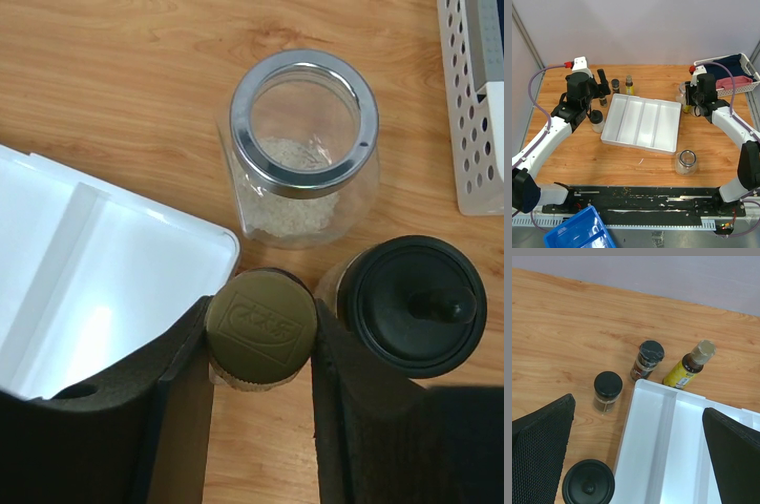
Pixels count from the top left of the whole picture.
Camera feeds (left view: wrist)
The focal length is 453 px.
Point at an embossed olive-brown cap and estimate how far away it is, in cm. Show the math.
Pixel: (258, 334)
Edges: (260, 268), (260, 390)
Size in the image = 390 - 268 = 122 px
True size ≈ 3.1 cm
Distance = focal length * true size / size in the image = 453 * 3.1 / 122 = 11.5 cm
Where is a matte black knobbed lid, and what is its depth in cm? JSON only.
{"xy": [412, 304], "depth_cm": 18.4}
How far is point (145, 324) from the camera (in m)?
0.288
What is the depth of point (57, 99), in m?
0.308
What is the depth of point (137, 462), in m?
0.070
